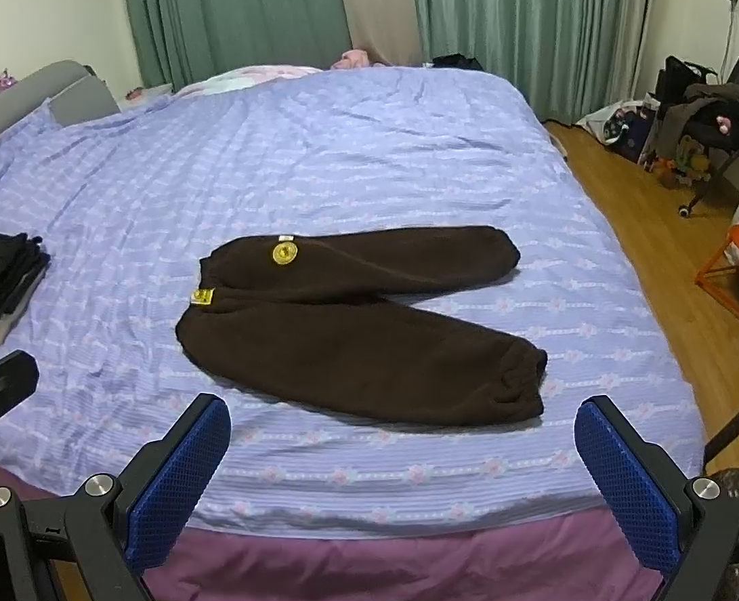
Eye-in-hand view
### camera to the spot at column 511, row 481 distance pls
Report lengths in m. Answer in JSON.
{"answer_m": 0.42}

### In this image, is the spot at column 308, row 401 over 1 metre away from the camera? Answer in JSON.
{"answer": false}

### How far apart are the spot at column 607, row 94 and the spot at column 588, row 15 in real space, point to point (m)? Answer in JSON.
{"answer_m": 0.56}

### Along the viewing direction, how far away is the spot at column 607, row 94 (m)? Answer in JSON.
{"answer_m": 2.13}

### Does the gap between the lens and the spot at column 588, row 15 exceed 3 metres? Answer in JSON.
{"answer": false}

